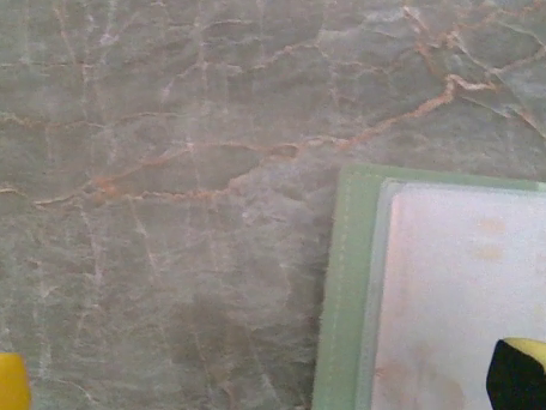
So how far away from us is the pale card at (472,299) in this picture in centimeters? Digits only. 14.4
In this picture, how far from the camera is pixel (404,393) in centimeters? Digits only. 14.4
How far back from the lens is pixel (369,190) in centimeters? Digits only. 15.3
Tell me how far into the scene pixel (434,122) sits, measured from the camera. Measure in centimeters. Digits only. 15.2
